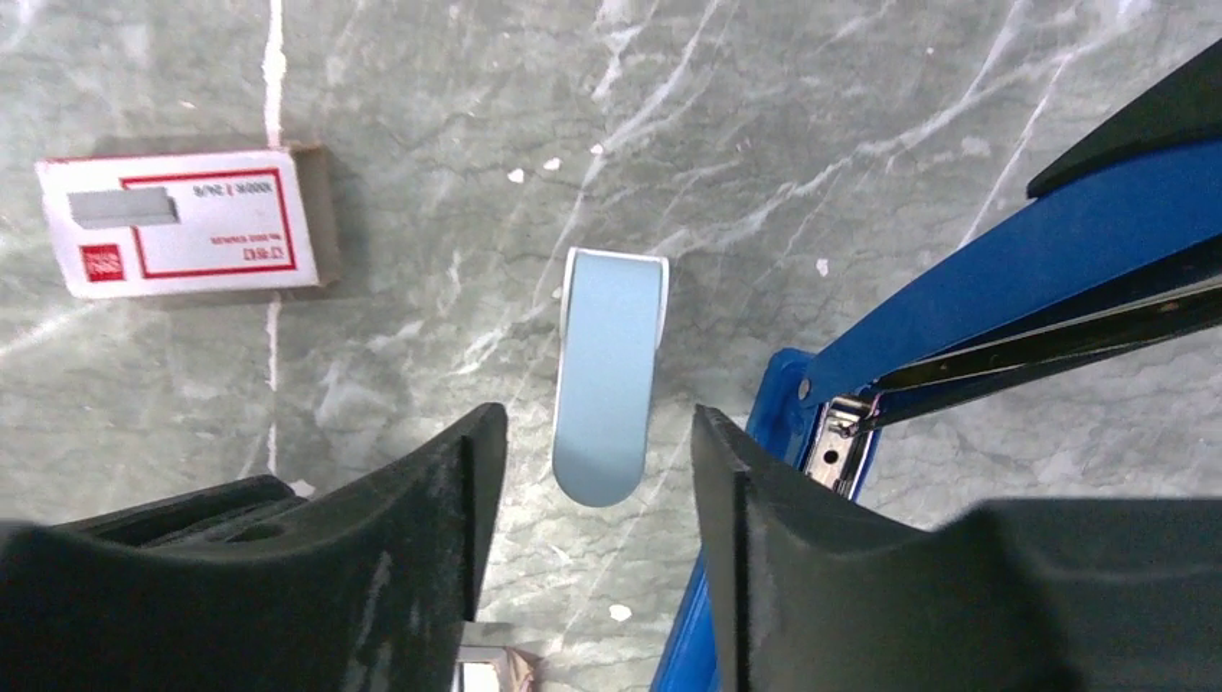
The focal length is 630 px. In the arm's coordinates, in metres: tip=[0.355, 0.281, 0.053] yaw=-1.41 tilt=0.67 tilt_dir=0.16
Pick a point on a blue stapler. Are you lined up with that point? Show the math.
Blue stapler: pixel (1088, 281)
Going straight down, the gripper lands at: (599, 413)
Error right in the picture ≈ 0.071 m
Error up in the picture ≈ 0.038 m
Picture right, in the arm's axes = (cos(yaw), sin(yaw)) = (cos(-1.41), sin(-1.41)) = (0.160, -0.987)
Picture up, in the arm's axes = (-sin(yaw), cos(yaw)) = (0.987, 0.160)
Move = error right * picture right + error up * picture up = 0.071 * (0.160, -0.987) + 0.038 * (0.987, 0.160) = (0.049, -0.064) m
Goal = tip + move = (0.355, 0.281) + (0.049, -0.064) = (0.404, 0.217) m
Distance to move = sqrt(0.049^2 + (-0.064)^2) = 0.081 m
Lined up (within 0.02 m)? 0.081 >= 0.02, so no
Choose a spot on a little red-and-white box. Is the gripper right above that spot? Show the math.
Little red-and-white box: pixel (235, 231)
Going straight down, the gripper lands at: (599, 413)
Error right in the picture ≈ -0.097 m
Error up in the picture ≈ 0.044 m
Picture right, in the arm's axes = (cos(yaw), sin(yaw)) = (cos(-1.41), sin(-1.41)) = (0.160, -0.987)
Picture up, in the arm's axes = (-sin(yaw), cos(yaw)) = (0.987, 0.160)
Move = error right * picture right + error up * picture up = -0.097 * (0.160, -0.987) + 0.044 * (0.987, 0.160) = (0.028, 0.103) m
Goal = tip + move = (0.355, 0.281) + (0.028, 0.103) = (0.383, 0.384) m
Distance to move = sqrt(0.028^2 + 0.103^2) = 0.107 m
Lined up (within 0.02 m)? 0.107 >= 0.02, so no
